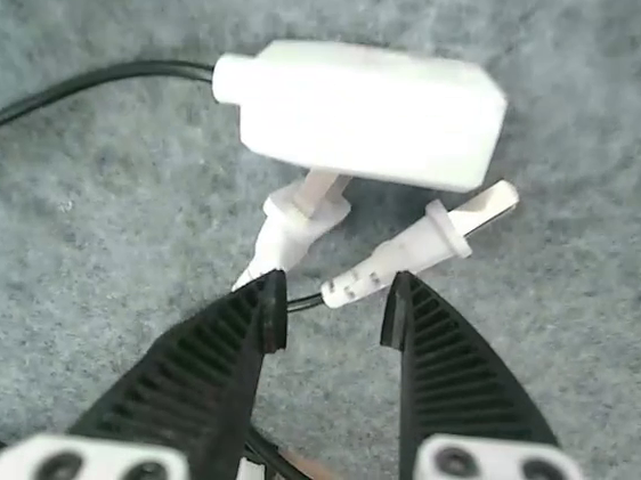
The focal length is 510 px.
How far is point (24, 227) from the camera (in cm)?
14.1
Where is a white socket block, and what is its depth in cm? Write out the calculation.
Location: (367, 116)
Endpoints: (212, 87), (499, 133)
Size in pixels = sqrt((499 - 212)^2 + (133 - 87)^2) = 291 px
Actual size ≈ 5.8 cm
Depth = focal length * actual size / size in pixels = 510 * 5.8 / 291 = 10.2 cm
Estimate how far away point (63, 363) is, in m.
0.165
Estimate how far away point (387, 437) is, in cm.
17.7
